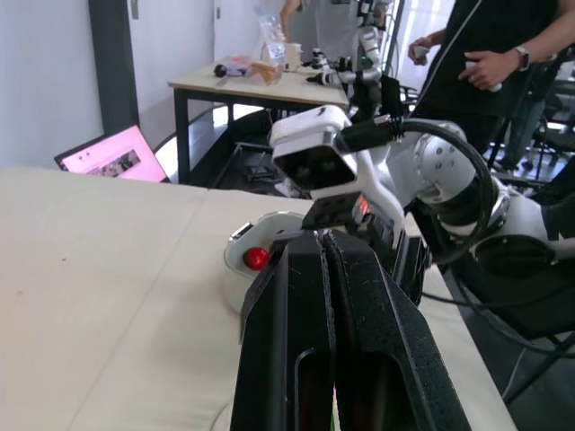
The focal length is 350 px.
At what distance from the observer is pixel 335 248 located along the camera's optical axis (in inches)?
3.22

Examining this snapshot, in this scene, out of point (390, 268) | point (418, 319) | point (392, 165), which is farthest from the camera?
point (392, 165)

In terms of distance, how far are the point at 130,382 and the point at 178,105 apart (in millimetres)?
1316

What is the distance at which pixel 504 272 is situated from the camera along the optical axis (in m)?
0.342

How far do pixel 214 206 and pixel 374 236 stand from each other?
17.78 inches

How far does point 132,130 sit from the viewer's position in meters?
1.008

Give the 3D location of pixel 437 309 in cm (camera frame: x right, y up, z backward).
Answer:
(19.3, -12.4, -45.1)

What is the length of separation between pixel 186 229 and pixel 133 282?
13.3 centimetres

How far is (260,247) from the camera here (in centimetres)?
45.9

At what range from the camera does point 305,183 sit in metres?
0.229

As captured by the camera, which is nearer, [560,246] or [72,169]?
[560,246]

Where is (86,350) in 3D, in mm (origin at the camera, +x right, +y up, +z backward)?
(-200, -137, -346)

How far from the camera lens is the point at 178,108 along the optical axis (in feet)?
4.788

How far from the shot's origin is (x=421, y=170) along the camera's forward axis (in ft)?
0.932

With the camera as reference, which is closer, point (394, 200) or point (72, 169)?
point (394, 200)

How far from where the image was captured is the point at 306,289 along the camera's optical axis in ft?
0.219

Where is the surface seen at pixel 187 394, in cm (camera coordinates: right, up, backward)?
(-9.2, -16.6, -31.9)

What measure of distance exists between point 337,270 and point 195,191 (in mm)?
622

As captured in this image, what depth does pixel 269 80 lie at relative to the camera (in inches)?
60.30

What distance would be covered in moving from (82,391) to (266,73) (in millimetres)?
1450

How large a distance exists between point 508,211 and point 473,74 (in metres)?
0.809

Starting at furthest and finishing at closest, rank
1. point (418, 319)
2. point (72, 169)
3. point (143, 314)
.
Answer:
point (72, 169), point (143, 314), point (418, 319)

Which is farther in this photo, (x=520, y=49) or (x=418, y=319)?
(x=520, y=49)
